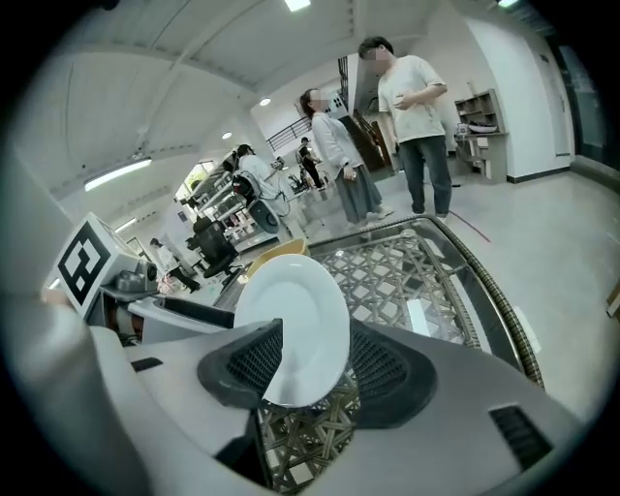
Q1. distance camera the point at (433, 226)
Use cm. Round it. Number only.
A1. 25

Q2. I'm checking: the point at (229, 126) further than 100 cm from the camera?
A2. Yes.

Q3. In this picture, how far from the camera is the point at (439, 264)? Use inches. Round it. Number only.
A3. 7

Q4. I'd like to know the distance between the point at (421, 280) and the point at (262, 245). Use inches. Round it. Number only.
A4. 124

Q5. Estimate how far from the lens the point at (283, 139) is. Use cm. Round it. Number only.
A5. 665

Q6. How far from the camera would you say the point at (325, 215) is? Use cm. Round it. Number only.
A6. 283

